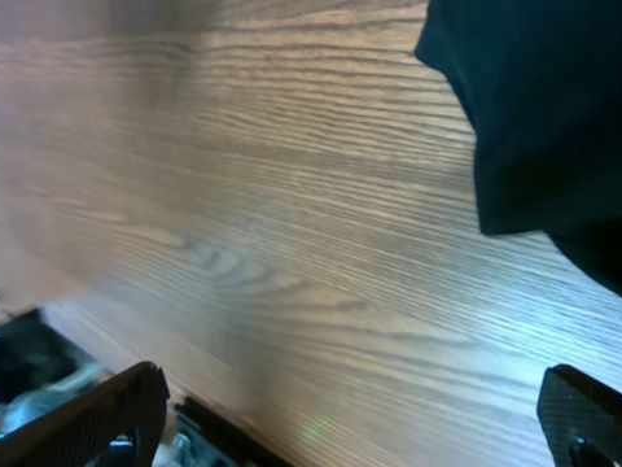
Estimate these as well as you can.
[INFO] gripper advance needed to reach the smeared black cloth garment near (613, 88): 9.3 cm
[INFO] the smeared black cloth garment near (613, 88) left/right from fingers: Right by 9.7 cm
